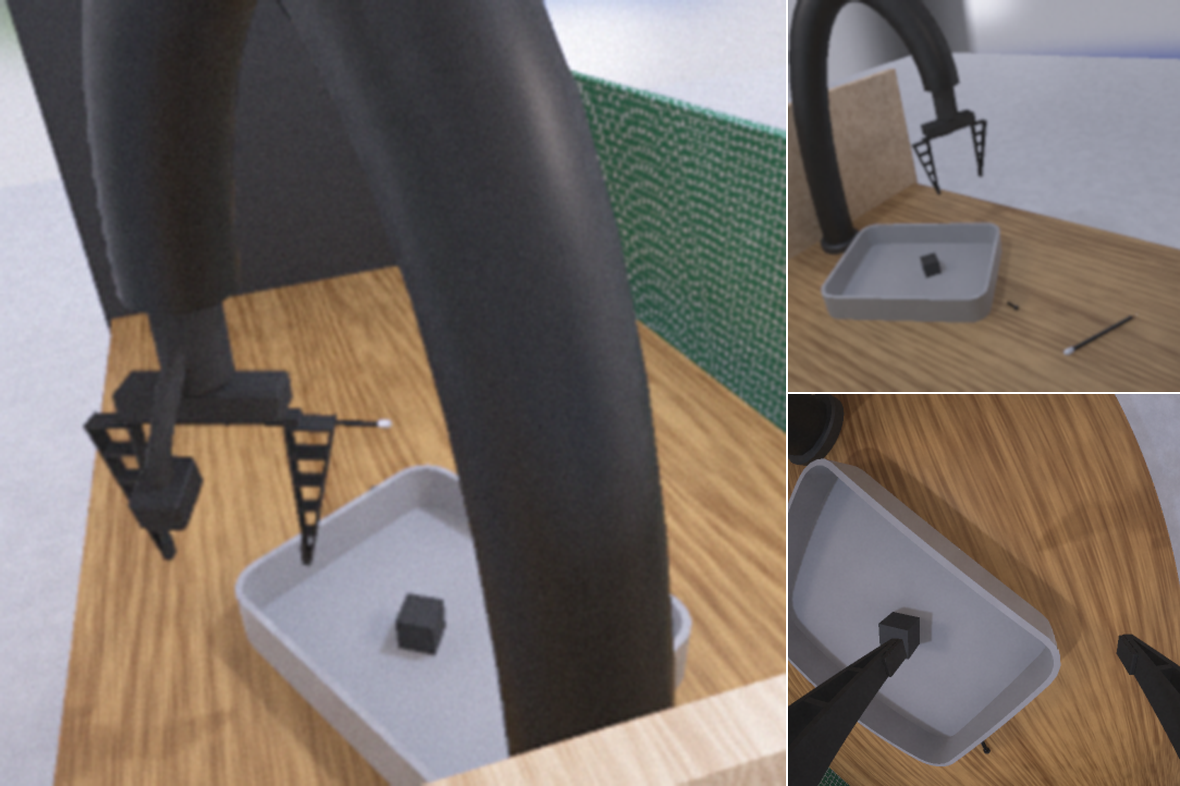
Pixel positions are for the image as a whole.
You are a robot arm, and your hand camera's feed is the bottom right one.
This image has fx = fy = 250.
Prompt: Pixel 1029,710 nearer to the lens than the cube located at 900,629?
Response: no

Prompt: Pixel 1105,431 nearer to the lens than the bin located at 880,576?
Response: yes

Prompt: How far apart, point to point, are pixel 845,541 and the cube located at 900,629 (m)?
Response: About 0.118 metres apart.

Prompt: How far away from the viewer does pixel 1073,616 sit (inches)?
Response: It's about 9.3 inches away.

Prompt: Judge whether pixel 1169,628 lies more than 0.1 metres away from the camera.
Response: yes

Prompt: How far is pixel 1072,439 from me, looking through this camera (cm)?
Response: 19.0 centimetres from the camera.

